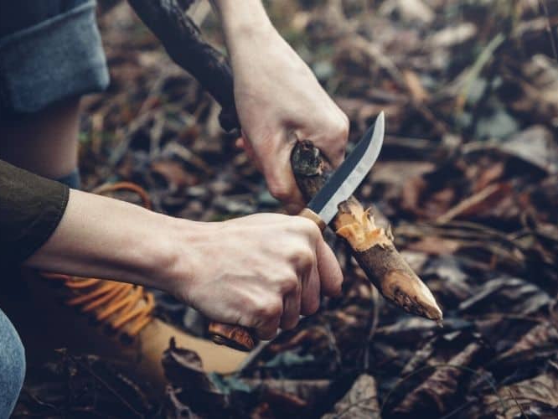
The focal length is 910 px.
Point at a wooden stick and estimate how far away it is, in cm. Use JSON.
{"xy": [361, 246], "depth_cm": 66.8}
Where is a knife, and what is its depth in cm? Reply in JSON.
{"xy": [319, 214], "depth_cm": 65.3}
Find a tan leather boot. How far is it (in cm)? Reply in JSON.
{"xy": [102, 322], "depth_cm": 80.6}
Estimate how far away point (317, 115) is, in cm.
69.0
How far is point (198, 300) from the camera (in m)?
0.596
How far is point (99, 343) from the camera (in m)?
0.817
